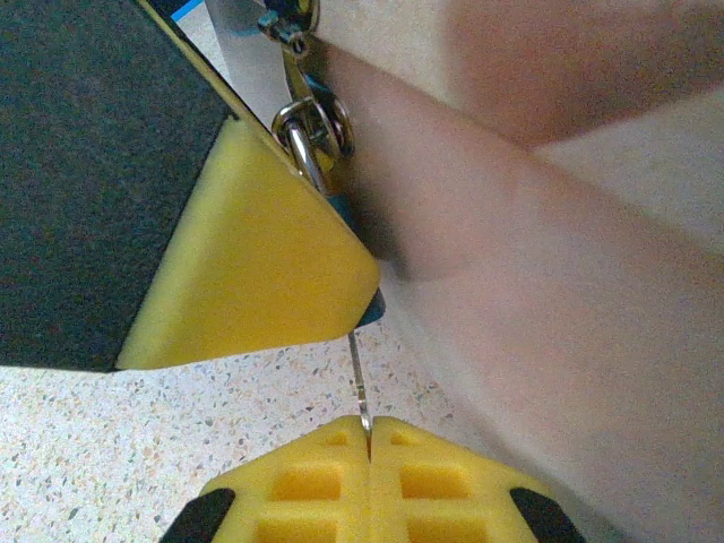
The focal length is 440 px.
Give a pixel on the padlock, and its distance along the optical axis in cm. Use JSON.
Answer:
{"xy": [300, 141], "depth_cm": 8.7}

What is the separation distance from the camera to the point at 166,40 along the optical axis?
0.157 feet

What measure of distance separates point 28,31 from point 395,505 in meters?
0.070

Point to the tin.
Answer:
(509, 225)

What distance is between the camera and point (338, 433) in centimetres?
8.3

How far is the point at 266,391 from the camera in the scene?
186 mm

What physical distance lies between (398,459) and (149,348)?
0.042 metres

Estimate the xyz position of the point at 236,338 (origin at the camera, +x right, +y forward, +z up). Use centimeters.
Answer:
(-1.8, 6.3, -0.9)

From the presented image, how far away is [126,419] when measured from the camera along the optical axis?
0.688 feet

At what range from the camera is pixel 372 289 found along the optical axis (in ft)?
0.257

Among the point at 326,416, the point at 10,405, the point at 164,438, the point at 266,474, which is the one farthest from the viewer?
the point at 10,405

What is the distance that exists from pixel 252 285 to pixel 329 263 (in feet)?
0.044

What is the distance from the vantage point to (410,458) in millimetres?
73

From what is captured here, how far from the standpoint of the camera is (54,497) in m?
0.201

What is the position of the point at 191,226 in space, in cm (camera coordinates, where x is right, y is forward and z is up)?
(-2.0, 5.2, 0.6)

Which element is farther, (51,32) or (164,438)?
(164,438)

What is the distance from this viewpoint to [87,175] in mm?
49

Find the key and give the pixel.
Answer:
[359, 390]

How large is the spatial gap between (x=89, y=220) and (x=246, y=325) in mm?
24

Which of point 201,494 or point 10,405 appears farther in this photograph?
point 10,405
